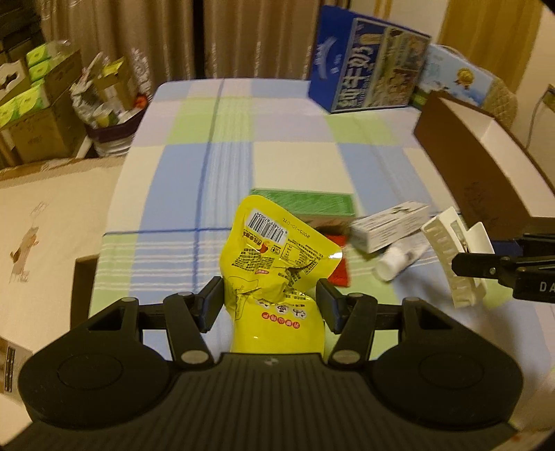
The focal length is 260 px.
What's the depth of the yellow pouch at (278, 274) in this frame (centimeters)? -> 14.3 centimeters, roughly.
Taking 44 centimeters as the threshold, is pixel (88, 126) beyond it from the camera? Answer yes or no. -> yes
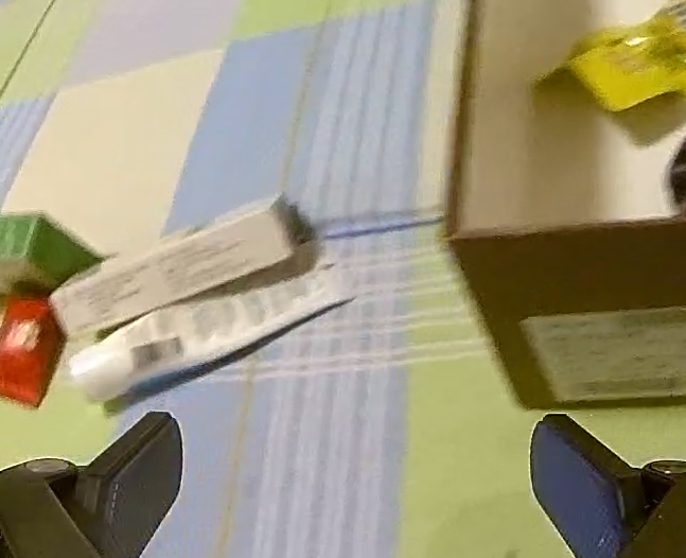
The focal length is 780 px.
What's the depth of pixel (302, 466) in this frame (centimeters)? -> 33.0 centimeters, roughly.
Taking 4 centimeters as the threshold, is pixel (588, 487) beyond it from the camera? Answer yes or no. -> yes
